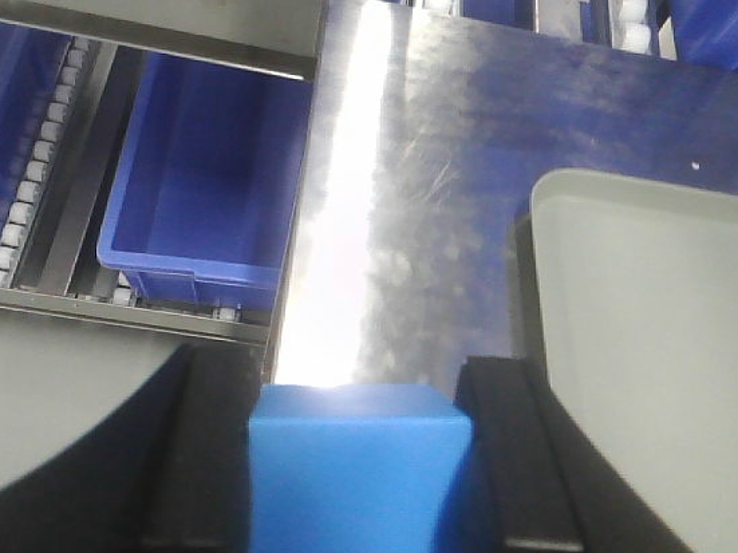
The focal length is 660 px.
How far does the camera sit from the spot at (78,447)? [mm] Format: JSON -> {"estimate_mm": 81}
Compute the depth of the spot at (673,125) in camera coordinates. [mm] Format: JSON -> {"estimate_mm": 445}
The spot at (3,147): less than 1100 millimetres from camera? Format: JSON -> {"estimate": true}
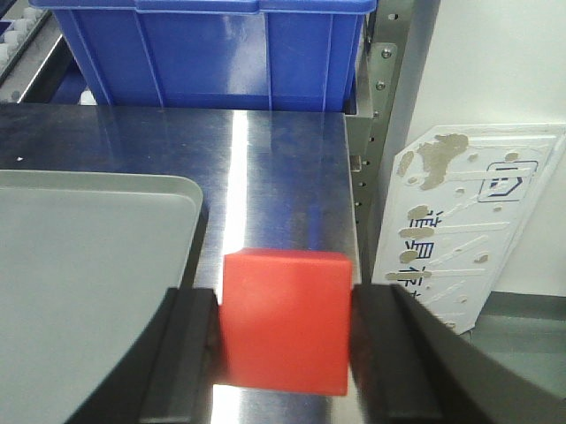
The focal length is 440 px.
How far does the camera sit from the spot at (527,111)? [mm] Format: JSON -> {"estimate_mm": 785}
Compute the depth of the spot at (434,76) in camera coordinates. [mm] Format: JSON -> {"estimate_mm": 744}
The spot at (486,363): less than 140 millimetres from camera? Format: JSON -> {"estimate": true}
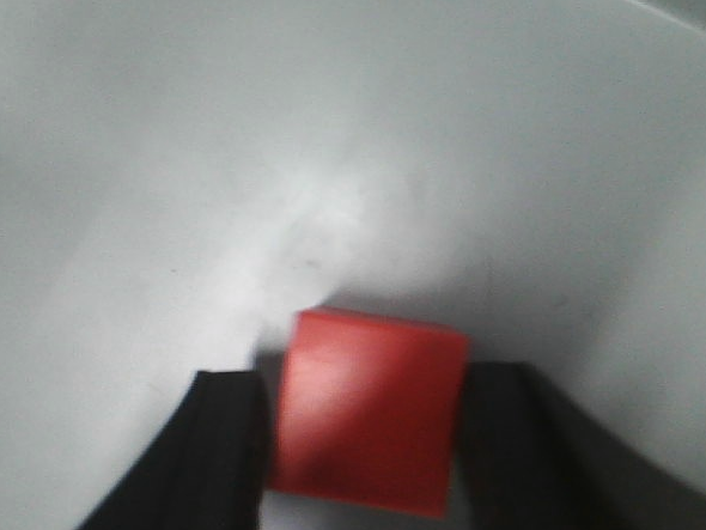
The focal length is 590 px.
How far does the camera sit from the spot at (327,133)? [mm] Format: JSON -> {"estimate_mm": 158}
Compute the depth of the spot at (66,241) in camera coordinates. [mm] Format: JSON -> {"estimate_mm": 158}
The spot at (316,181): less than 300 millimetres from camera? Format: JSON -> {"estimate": true}
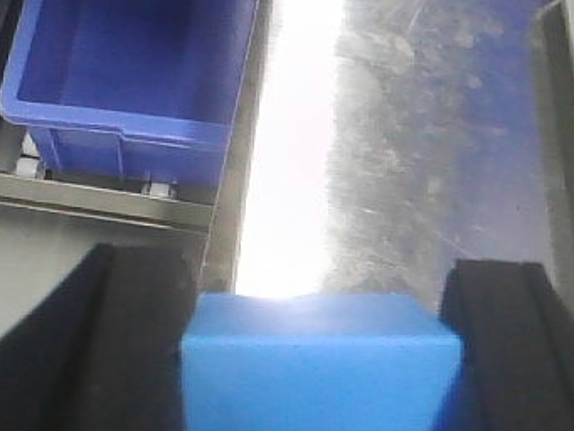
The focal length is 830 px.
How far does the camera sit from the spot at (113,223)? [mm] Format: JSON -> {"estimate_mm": 1090}
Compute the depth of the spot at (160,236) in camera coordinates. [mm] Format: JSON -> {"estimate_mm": 1092}
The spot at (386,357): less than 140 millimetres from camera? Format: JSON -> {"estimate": true}
